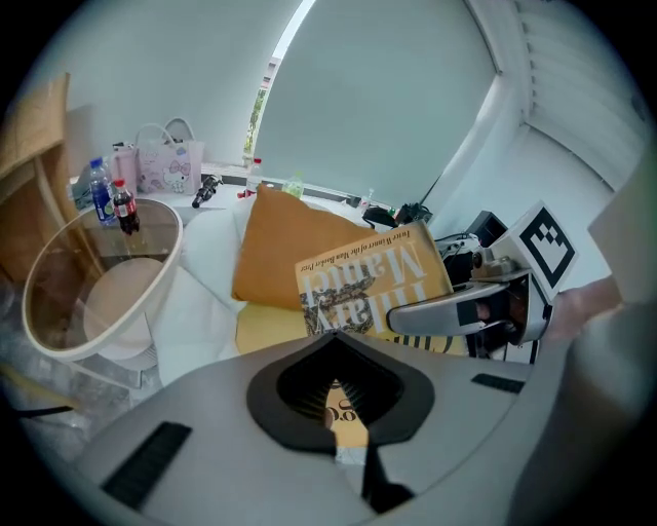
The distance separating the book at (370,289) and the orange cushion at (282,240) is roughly 13.9 in.
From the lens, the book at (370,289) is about 6.3 in away.
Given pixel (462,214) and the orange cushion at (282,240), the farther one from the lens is pixel (462,214).
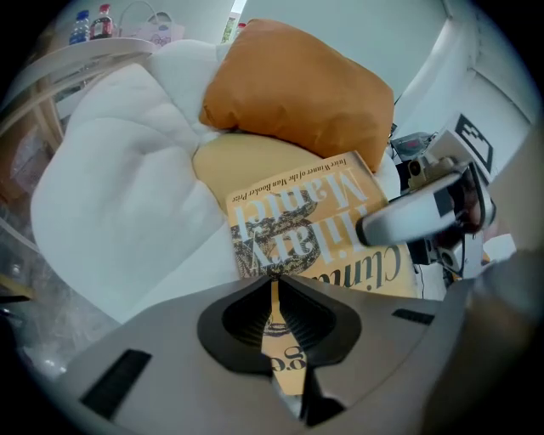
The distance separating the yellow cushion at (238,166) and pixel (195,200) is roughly 4.1 in.
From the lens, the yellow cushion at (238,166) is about 7.9 in away.
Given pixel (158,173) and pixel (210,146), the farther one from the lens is pixel (210,146).
